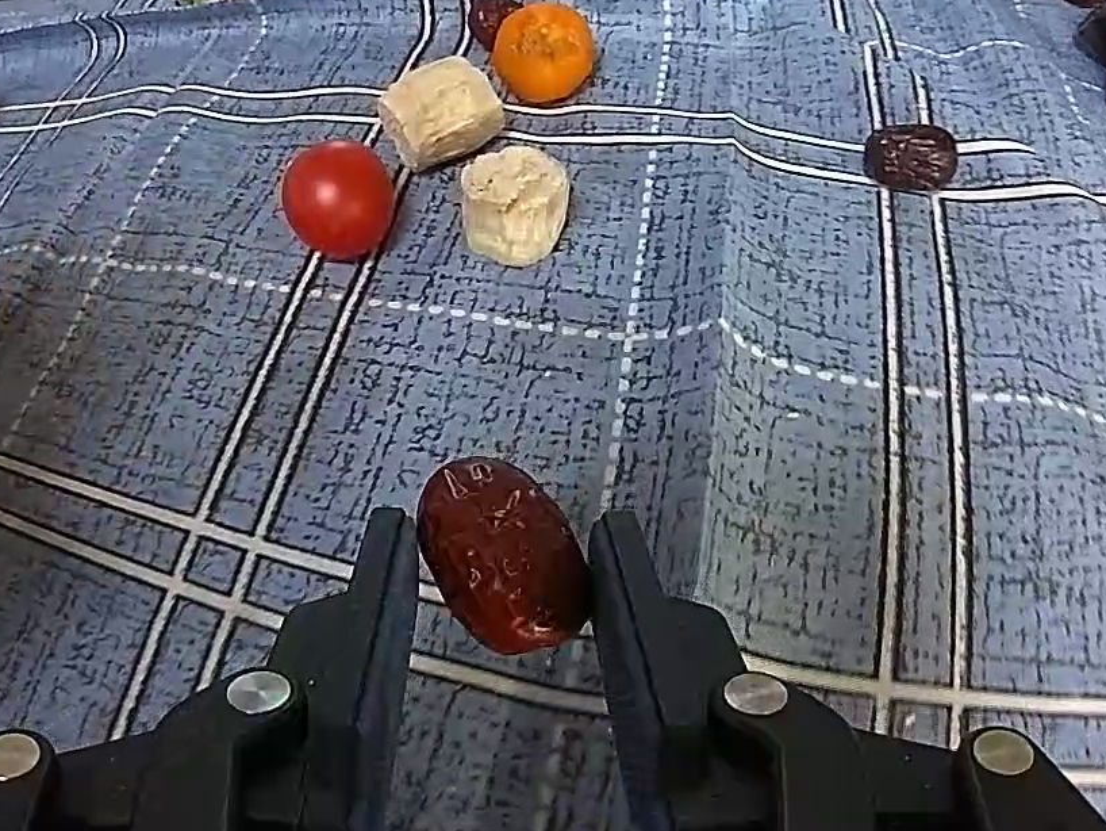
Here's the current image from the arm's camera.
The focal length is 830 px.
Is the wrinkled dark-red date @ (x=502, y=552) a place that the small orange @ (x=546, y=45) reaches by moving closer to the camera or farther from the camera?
closer
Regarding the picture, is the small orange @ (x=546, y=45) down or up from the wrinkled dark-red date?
up
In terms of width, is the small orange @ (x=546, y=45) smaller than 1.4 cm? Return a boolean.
false
